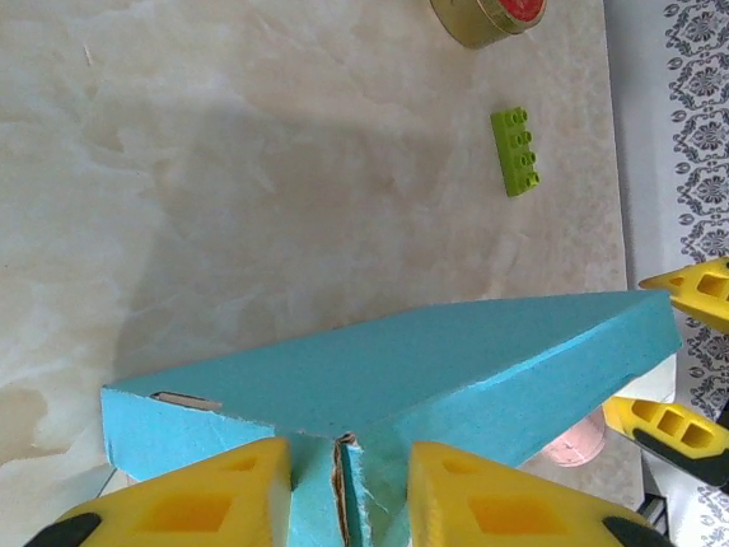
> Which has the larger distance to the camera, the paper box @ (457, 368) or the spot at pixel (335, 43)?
spot at pixel (335, 43)
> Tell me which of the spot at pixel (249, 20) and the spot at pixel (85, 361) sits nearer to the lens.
spot at pixel (85, 361)
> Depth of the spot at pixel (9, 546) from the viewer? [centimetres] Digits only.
15.5
